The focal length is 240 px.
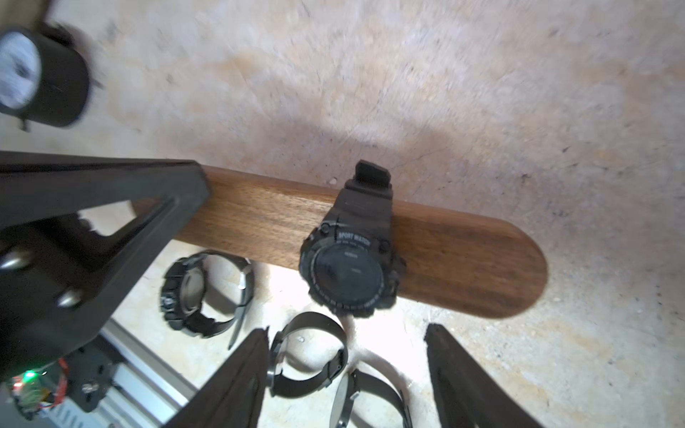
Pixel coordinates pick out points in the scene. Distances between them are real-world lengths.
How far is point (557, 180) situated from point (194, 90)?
0.341 meters

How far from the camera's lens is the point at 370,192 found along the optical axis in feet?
0.414

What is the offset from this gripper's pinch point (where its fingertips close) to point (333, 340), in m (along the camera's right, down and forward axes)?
(-0.011, 0.062, 0.128)

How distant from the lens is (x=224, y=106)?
9.52 inches

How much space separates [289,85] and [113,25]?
226 mm

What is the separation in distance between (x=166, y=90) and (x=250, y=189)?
0.684ft

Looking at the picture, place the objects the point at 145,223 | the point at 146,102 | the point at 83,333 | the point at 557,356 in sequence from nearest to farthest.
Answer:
the point at 83,333 → the point at 145,223 → the point at 557,356 → the point at 146,102

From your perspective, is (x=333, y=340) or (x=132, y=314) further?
(x=132, y=314)

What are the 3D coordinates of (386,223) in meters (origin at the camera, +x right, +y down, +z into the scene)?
(0.020, 0.006, 0.113)

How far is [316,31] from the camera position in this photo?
22.3 centimetres

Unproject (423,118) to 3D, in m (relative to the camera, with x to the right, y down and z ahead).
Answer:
(0.067, -0.073, 0.206)

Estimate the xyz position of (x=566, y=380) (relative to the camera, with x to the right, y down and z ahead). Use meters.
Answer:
(0.172, 0.124, 0.186)

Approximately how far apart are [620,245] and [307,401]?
28.7 centimetres

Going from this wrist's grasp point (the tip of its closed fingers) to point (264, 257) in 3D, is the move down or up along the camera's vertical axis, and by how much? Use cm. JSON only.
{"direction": "up", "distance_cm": 2.4}

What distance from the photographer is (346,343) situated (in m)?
0.209

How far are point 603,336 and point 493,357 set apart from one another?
7.9cm

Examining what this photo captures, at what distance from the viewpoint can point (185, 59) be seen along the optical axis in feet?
0.821

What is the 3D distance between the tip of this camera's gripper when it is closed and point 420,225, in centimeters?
6.4

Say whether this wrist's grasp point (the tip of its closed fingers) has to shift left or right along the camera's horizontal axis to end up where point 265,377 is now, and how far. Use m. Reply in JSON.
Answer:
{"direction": "left", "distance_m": 0.032}

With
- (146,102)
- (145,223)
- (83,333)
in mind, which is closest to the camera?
(83,333)

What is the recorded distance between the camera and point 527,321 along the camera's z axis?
0.627 feet

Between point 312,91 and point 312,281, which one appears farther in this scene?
point 312,91

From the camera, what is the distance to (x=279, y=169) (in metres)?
0.231

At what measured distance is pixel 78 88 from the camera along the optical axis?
0.263m

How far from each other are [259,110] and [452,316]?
0.816 feet

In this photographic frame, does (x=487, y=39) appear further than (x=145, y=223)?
Yes

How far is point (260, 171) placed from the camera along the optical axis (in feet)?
0.770
